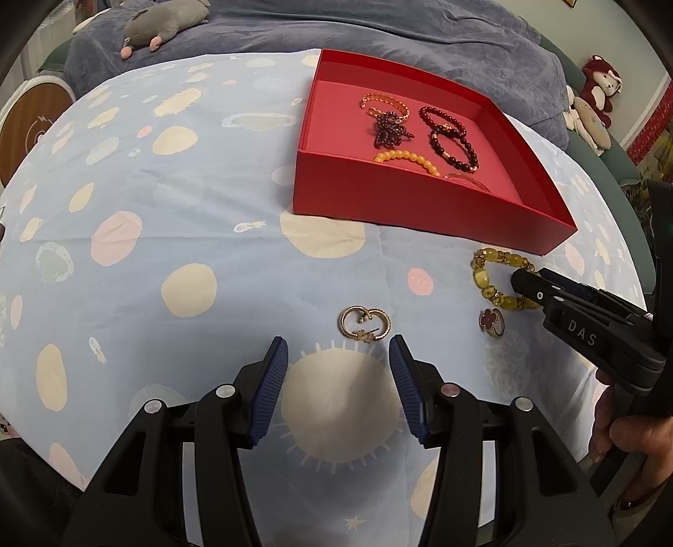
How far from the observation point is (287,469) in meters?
0.10

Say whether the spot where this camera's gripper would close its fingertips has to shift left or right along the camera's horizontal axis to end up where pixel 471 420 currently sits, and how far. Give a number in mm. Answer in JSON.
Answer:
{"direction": "right", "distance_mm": 40}

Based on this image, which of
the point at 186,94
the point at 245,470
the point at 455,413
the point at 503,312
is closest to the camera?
the point at 455,413

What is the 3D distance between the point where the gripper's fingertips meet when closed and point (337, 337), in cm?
0.3

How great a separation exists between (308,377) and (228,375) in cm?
4.1

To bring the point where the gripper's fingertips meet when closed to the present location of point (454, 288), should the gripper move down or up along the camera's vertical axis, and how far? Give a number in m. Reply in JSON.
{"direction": "up", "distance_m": 0.025}

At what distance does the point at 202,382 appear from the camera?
0.359ft

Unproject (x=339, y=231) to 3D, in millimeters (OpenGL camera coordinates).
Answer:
(2, 27, -162)

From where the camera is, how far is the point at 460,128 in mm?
269

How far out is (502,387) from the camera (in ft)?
0.44

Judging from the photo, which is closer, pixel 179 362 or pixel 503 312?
pixel 179 362

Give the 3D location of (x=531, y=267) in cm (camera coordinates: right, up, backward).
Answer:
(17.0, 0.5, -18.1)

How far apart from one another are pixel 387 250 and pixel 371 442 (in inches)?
4.51

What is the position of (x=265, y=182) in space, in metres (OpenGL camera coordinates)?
(-0.051, 0.064, -0.171)

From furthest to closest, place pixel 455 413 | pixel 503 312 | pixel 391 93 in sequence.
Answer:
1. pixel 391 93
2. pixel 503 312
3. pixel 455 413

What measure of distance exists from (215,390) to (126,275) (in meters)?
0.11

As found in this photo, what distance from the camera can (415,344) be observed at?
0.14 metres

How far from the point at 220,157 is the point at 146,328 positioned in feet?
0.46

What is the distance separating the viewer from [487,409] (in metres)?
0.07

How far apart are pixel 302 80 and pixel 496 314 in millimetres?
334

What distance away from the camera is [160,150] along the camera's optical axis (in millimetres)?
172

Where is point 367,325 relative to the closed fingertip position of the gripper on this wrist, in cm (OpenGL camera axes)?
(1.7, 0.7, -0.9)

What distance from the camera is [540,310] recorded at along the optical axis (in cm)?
16.8

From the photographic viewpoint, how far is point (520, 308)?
0.538ft

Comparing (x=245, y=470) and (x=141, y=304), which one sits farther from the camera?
(x=141, y=304)

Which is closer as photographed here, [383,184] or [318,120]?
[383,184]

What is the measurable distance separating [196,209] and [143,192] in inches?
2.27
